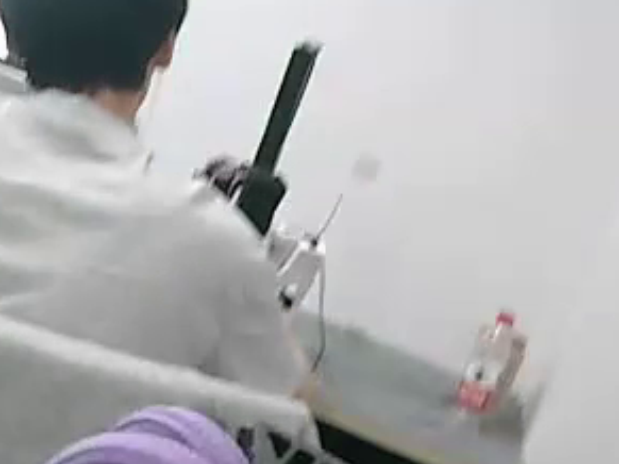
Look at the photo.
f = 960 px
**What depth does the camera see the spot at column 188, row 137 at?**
Close to 224 cm.

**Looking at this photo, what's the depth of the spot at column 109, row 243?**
The camera is 77 cm from the spot at column 109, row 243.

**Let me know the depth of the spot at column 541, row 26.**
It's roughly 204 cm from the lens.

